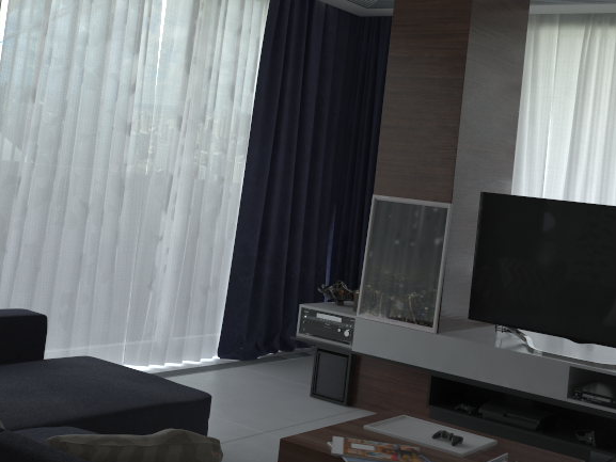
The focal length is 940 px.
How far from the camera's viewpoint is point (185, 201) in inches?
232

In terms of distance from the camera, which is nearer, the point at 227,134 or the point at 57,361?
the point at 57,361

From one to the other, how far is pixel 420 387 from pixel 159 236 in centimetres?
176

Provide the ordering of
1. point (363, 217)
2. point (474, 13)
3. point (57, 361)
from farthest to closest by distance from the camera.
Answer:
point (363, 217), point (474, 13), point (57, 361)

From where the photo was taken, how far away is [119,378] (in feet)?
13.5

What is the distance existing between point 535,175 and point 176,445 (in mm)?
4775

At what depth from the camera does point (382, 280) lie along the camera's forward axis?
5375mm

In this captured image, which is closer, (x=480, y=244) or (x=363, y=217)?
(x=480, y=244)

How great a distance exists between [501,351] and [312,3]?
119 inches

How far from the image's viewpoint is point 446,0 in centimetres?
520

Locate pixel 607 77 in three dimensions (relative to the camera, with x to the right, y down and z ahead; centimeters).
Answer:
(199, -102, 623)

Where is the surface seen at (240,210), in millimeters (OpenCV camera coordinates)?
(-452, -138, 6345)

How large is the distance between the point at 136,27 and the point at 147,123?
1.89ft

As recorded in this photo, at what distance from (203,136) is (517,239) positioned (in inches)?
82.6

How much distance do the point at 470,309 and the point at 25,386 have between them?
254cm

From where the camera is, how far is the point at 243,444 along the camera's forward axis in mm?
4491

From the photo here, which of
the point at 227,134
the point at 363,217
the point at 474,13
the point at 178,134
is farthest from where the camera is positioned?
the point at 363,217

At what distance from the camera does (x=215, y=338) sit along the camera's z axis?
20.9ft

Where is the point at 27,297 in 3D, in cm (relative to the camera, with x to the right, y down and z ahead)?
(-147, 34, 499)

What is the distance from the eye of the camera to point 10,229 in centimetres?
479

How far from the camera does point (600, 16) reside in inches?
246

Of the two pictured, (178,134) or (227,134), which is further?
(227,134)

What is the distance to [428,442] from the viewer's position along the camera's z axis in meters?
3.55
